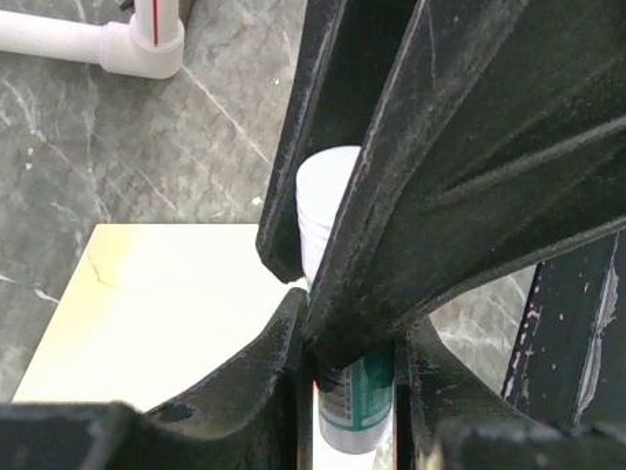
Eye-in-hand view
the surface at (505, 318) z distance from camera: 45 cm.
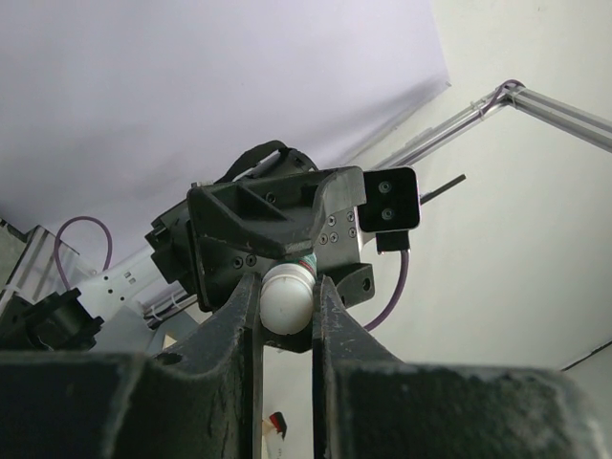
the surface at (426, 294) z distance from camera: 144 cm.
